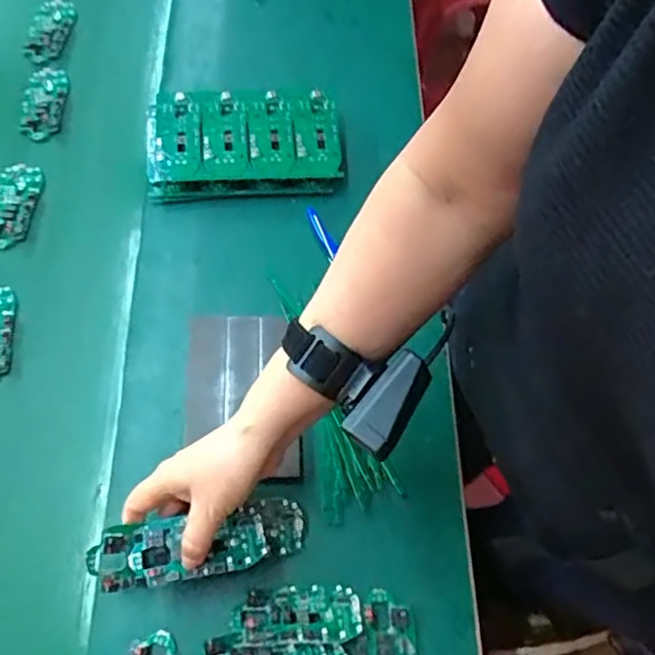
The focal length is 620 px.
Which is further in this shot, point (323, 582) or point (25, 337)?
point (25, 337)

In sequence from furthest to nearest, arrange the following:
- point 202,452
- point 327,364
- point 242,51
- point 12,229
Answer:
1. point 242,51
2. point 12,229
3. point 202,452
4. point 327,364

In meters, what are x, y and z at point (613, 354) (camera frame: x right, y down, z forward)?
(0.109, 0.010, 0.246)

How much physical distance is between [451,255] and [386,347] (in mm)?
77

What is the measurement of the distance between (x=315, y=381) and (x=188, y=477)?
0.390ft

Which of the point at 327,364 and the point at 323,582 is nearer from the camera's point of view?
the point at 327,364

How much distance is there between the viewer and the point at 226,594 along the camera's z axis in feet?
1.639

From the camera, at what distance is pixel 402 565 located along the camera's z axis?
52.4 centimetres

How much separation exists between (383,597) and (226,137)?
1.549 ft

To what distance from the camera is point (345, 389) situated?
424 millimetres

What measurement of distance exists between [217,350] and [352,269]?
0.720ft

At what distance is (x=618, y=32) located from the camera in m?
0.214

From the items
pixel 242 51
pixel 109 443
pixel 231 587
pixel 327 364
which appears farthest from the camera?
pixel 242 51

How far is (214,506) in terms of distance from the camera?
1.419 feet

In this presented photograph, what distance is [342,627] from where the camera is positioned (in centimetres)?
48.4

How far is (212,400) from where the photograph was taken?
0.564 m

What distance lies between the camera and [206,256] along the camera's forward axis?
0.639m

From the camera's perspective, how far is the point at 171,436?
0.559 meters

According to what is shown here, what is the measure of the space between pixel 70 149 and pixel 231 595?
21.76 inches

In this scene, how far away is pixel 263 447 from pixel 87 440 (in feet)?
0.716

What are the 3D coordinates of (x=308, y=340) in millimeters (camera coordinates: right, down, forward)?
(-13, 8, 423)

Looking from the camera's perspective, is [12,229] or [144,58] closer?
[12,229]

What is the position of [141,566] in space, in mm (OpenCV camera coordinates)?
(-140, 180, 466)
